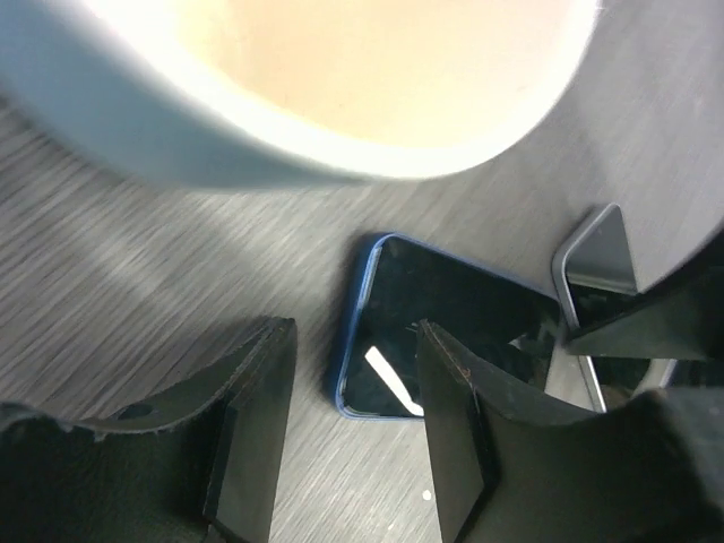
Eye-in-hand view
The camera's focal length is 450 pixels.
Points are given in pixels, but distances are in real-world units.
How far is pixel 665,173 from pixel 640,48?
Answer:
98 mm
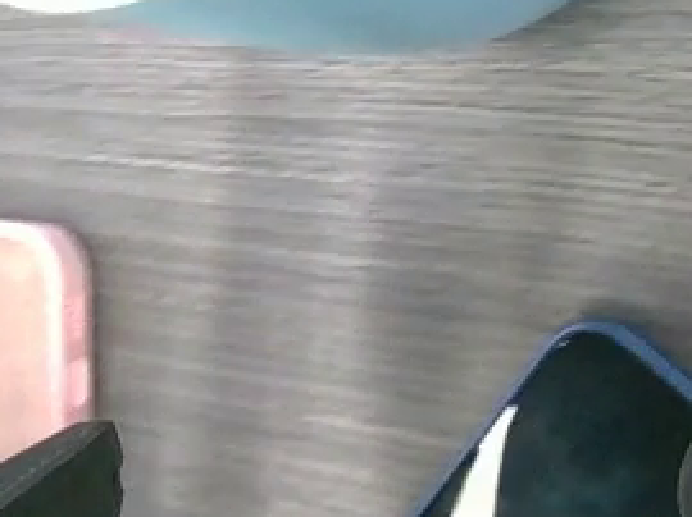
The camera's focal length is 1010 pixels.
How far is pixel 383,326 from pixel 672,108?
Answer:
72 mm
